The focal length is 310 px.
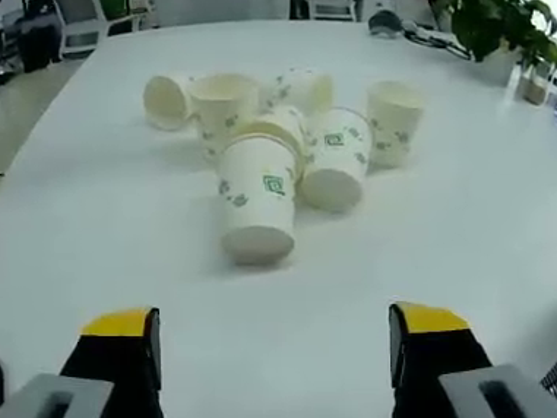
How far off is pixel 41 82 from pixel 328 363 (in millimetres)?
3679

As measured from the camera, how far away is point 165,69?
0.56 meters

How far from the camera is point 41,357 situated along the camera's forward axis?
0.525ft

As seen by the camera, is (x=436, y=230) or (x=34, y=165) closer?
(x=436, y=230)

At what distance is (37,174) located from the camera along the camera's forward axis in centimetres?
30.6

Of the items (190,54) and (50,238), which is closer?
(50,238)

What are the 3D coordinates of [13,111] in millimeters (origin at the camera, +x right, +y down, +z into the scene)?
(-2407, -779, 1939)

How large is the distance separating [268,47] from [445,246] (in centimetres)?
63.8

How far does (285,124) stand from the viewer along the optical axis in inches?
10.69

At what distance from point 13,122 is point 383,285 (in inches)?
113.63

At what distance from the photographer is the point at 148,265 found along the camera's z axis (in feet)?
0.77

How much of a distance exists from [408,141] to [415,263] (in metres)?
0.15

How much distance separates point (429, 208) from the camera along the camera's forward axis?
29.7cm

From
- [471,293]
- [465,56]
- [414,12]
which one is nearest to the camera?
[471,293]

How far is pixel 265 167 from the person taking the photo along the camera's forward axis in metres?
0.23

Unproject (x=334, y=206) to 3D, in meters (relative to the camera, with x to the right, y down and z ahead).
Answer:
(0.051, -0.002, 0.283)

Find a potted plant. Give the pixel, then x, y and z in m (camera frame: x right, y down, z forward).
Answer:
[499, 13], at (0.563, -0.459, 0.509)

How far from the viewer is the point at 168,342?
7.49 inches

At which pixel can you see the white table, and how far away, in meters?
(75,255), 0.232 meters
